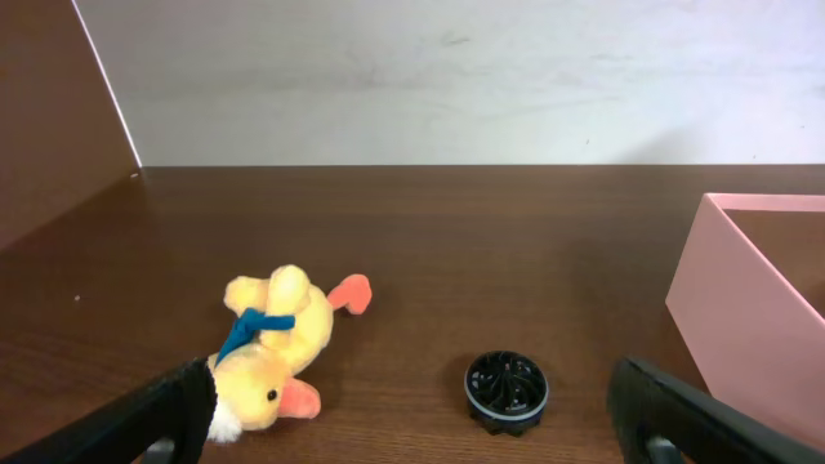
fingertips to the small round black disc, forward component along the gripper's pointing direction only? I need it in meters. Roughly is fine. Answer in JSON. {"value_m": 0.12}
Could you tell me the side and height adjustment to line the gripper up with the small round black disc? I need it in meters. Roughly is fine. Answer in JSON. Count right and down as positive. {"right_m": 0.06, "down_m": 0.13}
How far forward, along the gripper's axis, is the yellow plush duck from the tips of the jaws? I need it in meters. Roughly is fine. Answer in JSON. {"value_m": 0.14}
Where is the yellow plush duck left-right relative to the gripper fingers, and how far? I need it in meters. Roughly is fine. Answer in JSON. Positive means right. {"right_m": -0.09}
